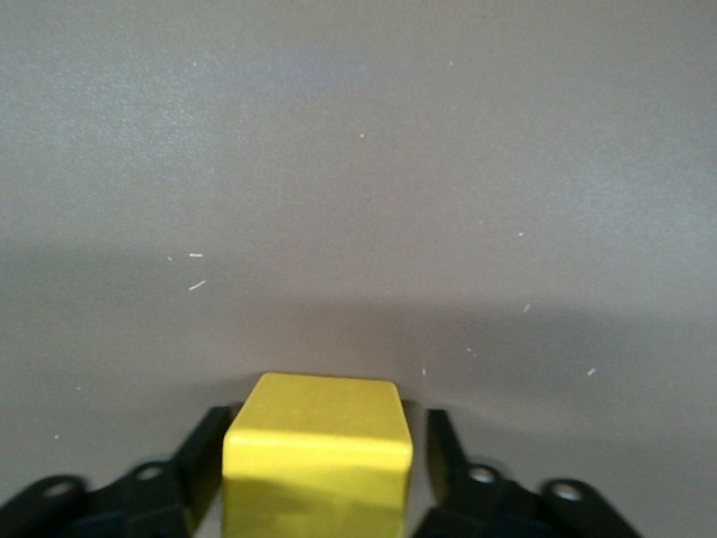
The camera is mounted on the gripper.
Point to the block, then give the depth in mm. (x=317, y=447), 110 millimeters
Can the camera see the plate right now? No
